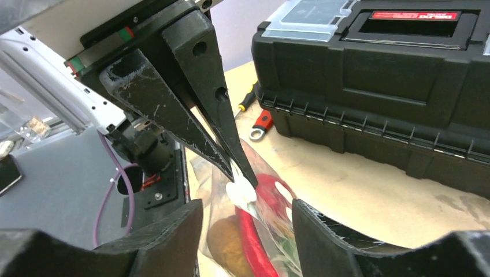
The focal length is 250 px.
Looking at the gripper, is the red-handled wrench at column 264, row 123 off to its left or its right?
right

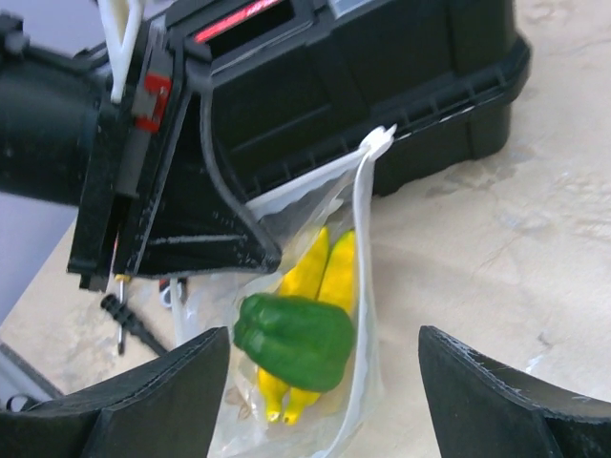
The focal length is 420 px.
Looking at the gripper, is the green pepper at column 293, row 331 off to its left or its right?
left

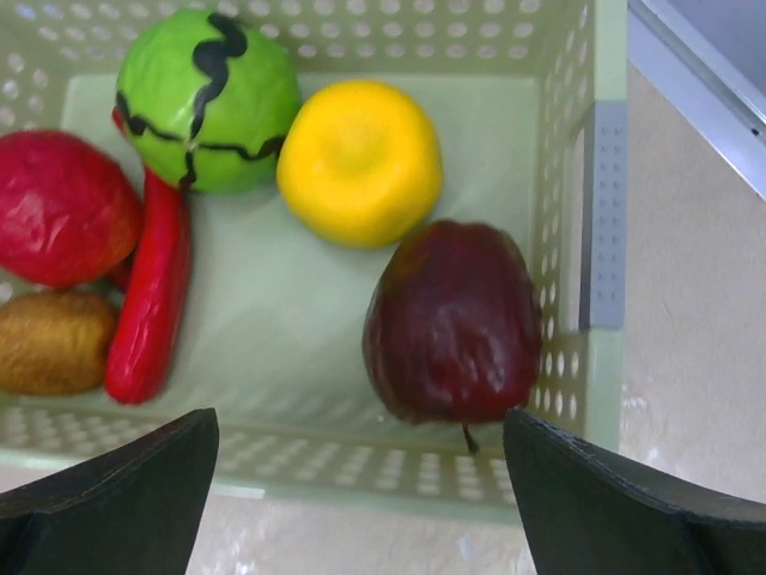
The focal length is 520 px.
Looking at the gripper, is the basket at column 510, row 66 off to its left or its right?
right

